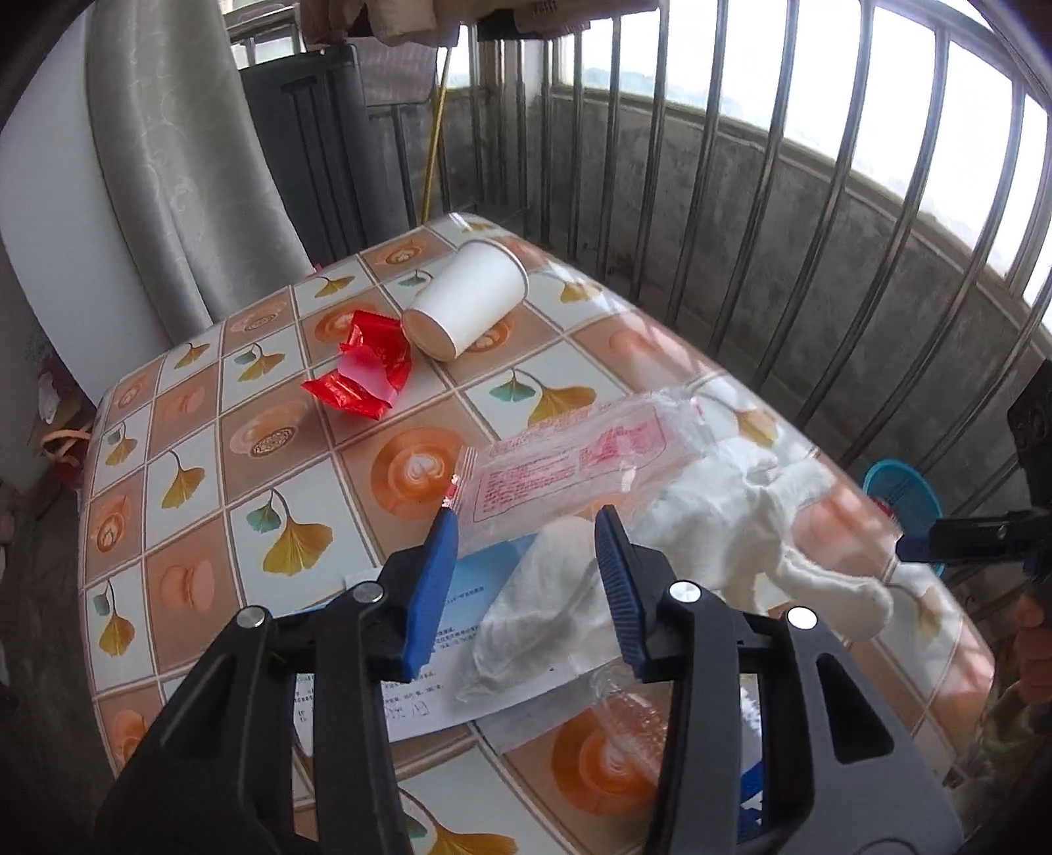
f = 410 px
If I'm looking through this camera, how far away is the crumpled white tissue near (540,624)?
13.0cm from the camera.

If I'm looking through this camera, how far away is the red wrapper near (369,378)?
26.8cm from the camera.

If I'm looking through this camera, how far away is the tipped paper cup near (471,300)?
28.1cm from the camera.

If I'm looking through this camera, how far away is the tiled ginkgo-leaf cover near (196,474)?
23.9cm from the camera.

